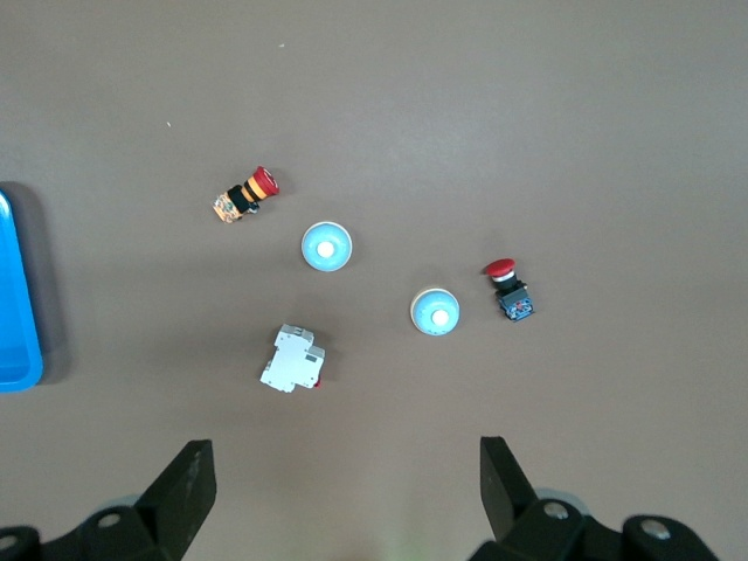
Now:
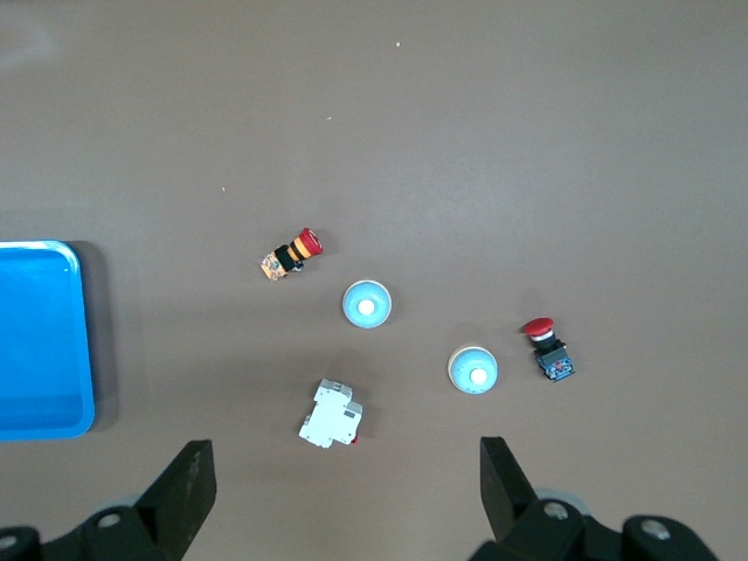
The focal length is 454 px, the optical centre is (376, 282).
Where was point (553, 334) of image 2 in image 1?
[514, 275]
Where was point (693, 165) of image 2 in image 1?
[657, 102]
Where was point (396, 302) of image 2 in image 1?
[357, 244]
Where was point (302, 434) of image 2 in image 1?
[263, 379]
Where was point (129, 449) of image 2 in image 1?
[84, 400]
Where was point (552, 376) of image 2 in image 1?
[512, 317]
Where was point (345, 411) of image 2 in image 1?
[306, 356]
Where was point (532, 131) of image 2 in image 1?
[497, 63]
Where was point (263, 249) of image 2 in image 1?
[215, 190]
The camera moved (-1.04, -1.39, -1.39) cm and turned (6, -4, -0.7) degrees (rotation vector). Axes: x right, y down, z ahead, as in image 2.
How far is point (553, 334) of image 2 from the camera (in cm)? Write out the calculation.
Match in image 1: (514, 275)
Lens distortion: small
Without the rotation = (514, 275) rotated by (-6, 4, 0.7) degrees = (550, 325)
Parallax in y = 325 - 334 = -9 px, too small to triangulate
Depth ~ 57.7 cm
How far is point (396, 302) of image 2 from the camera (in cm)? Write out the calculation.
Match in image 1: (357, 244)
Lens distortion: small
Without the rotation = (357, 244) rotated by (-6, 4, 0.7) degrees = (389, 292)
Parallax in y = 292 - 302 = -10 px
Pixels from centre = 292 - 282 = 10 px
Depth = (focal length * move down - pixels from centre * move ahead) / parallax = (454 * (-1.39) - 10 * (-1.39)) / (-10) = (-631.06 - (-13.9)) / (-10) = -617.16 / (-10) = 61.7 cm
